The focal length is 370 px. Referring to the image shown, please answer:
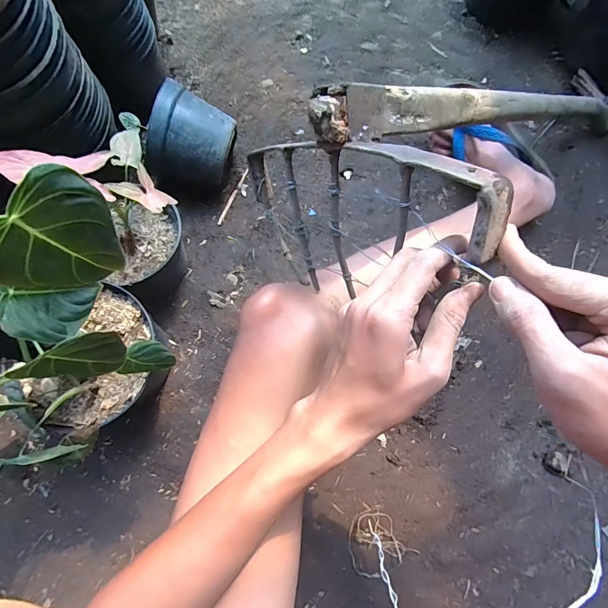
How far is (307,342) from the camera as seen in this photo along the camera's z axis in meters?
0.355

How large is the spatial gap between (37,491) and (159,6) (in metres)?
0.910

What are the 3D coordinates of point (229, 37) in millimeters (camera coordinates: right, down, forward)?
(-147, -525, 731)

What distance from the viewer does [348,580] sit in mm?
494

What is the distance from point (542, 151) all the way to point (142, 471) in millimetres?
859

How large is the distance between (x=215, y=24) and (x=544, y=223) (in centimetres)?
72.8

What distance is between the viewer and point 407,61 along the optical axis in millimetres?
723

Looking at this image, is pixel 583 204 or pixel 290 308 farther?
pixel 583 204

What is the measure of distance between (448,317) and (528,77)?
0.752m

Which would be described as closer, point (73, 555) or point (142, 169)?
point (142, 169)

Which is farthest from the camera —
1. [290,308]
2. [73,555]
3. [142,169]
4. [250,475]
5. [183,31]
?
[183,31]

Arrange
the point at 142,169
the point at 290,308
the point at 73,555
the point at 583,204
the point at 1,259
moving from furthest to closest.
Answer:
1. the point at 583,204
2. the point at 73,555
3. the point at 142,169
4. the point at 290,308
5. the point at 1,259

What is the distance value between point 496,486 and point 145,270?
1.907 ft

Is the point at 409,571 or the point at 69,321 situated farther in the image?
the point at 409,571

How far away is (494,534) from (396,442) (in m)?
0.176

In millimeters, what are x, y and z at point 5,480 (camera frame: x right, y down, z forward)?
(-408, 241, 507)

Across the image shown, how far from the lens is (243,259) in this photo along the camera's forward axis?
0.610 meters

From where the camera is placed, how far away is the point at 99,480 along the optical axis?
509 millimetres

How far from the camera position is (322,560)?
49.9cm

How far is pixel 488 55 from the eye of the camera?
0.736 meters

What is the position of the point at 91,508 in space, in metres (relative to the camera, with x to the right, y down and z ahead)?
(-0.286, 0.276, 0.499)

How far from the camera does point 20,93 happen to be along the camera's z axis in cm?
39.8

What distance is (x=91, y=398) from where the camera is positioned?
1.404 ft
